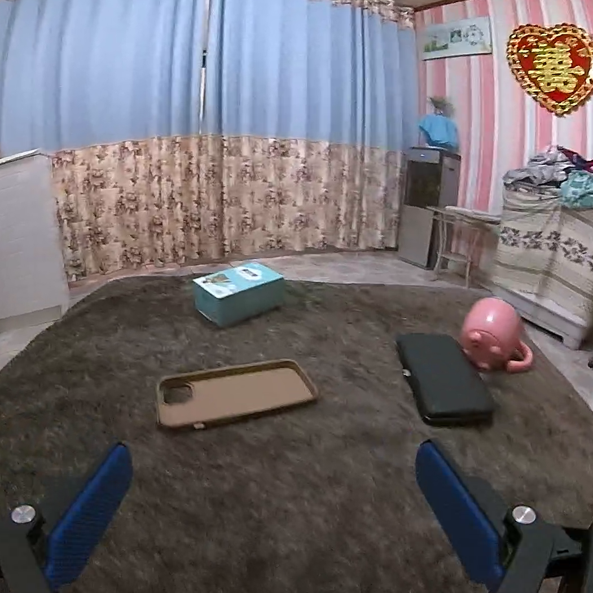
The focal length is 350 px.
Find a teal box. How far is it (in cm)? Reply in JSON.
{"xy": [228, 297], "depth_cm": 44.0}
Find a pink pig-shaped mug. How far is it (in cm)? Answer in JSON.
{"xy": [491, 342], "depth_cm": 34.7}
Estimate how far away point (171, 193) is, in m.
2.172
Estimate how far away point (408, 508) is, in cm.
21.2
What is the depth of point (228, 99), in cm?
198.7
